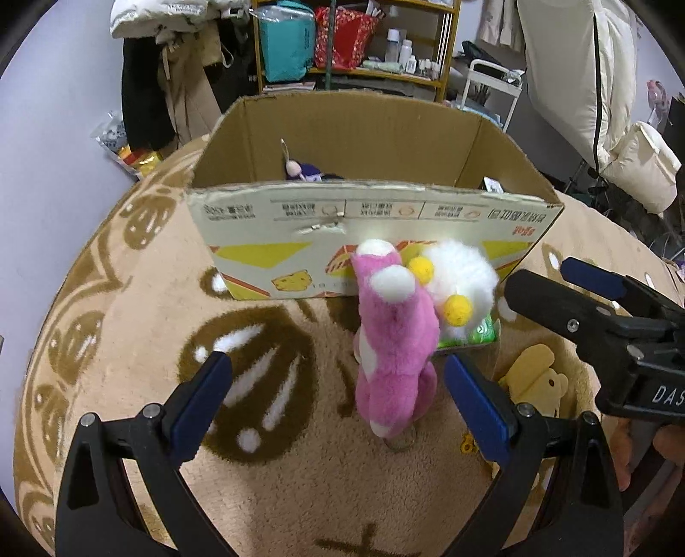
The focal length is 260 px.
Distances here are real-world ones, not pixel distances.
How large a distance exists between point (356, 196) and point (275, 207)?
0.128 feet

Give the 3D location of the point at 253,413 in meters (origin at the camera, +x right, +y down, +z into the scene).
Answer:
(-0.059, 0.093, 0.161)

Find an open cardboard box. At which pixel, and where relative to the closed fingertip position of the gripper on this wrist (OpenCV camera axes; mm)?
(368,214), offset (16, -68, 1)

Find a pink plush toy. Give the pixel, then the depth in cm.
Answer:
(392, 343), 11.4 cm

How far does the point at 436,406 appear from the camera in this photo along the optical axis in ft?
0.550

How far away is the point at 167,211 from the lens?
27.6 centimetres

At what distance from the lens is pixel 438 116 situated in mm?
212

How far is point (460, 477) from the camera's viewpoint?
0.135 metres

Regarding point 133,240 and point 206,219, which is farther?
point 133,240

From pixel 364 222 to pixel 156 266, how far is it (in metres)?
0.220

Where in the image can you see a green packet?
(482, 332)

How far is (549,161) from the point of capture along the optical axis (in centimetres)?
102.3

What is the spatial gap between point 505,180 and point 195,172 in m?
0.248

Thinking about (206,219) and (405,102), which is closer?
(206,219)

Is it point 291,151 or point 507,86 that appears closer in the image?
point 291,151

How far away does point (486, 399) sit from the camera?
71mm

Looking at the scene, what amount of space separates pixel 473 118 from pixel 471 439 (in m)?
0.293

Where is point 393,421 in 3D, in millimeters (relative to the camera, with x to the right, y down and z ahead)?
(28, 73, 120)

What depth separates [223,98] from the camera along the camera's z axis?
789 mm

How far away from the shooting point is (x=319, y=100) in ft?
0.643
